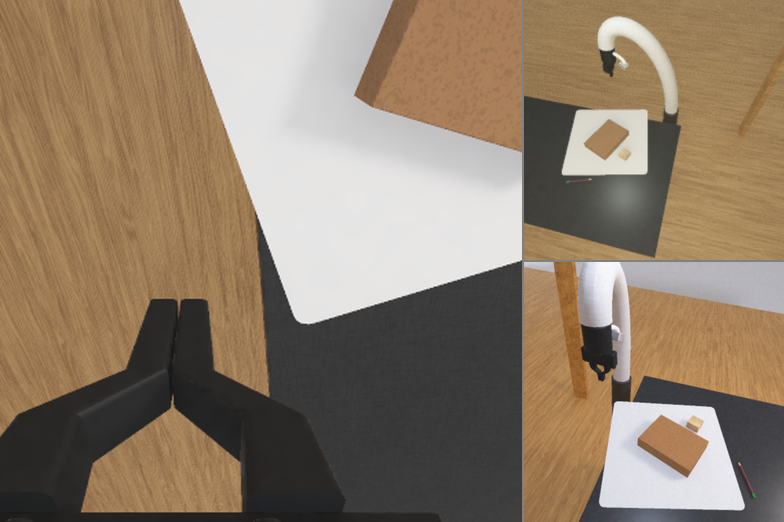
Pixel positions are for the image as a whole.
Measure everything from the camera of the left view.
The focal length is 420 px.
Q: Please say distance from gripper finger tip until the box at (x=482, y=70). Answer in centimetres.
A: Distance is 28.1 centimetres.
